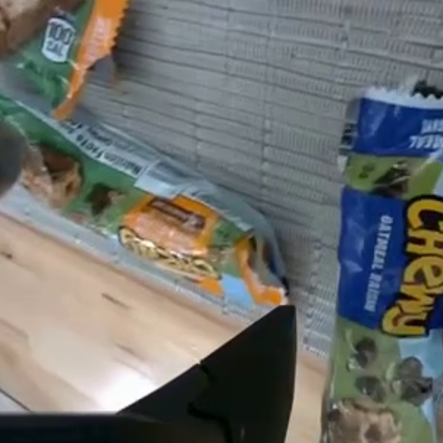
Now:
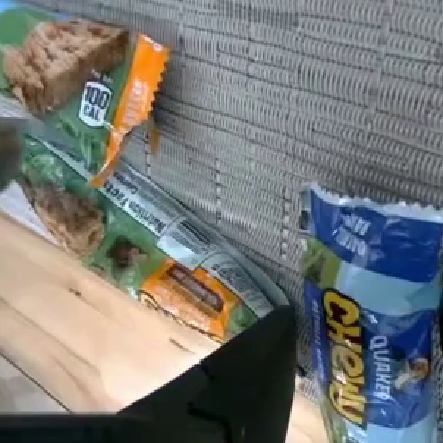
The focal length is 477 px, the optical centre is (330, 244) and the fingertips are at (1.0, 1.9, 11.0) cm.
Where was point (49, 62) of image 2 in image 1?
[12, 0]
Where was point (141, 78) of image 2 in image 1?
[103, 15]
